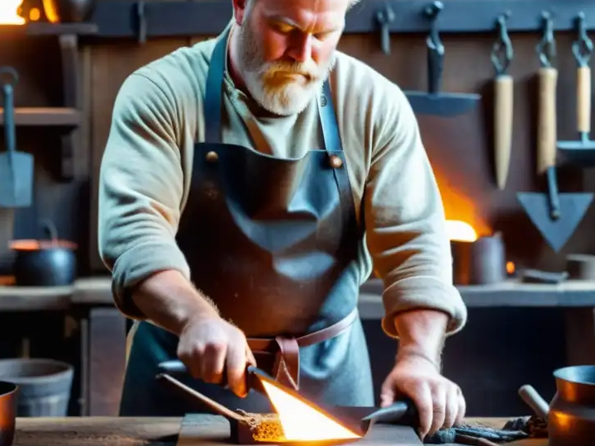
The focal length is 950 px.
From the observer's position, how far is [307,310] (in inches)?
97.5

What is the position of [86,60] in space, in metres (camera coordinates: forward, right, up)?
(4.08, -0.92, 0.70)

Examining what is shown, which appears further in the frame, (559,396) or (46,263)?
(46,263)

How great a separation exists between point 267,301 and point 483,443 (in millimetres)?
764

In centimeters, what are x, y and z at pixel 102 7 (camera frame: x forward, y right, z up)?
(401, -83, 92)

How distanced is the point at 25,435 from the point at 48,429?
6cm

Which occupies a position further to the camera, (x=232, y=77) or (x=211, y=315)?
(x=232, y=77)

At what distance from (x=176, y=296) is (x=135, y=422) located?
0.36 meters

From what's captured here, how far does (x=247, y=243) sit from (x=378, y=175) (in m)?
0.38

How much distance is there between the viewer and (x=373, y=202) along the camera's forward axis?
7.87ft

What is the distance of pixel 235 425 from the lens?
1768mm

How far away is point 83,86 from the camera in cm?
408

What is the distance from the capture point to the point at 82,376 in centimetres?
371

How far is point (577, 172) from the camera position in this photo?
417cm

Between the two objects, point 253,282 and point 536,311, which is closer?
point 253,282

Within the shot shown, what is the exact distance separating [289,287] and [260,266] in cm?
9

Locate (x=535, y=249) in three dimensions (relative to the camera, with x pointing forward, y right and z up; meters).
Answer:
(4.20, 1.04, -0.11)

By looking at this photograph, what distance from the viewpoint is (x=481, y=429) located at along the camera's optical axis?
77.7 inches

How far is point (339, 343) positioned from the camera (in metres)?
2.53

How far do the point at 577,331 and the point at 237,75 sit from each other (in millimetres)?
2165

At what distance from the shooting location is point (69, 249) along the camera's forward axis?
3918 mm

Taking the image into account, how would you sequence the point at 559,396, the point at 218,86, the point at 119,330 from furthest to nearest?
the point at 119,330 → the point at 218,86 → the point at 559,396

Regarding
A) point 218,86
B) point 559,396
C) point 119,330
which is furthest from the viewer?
point 119,330
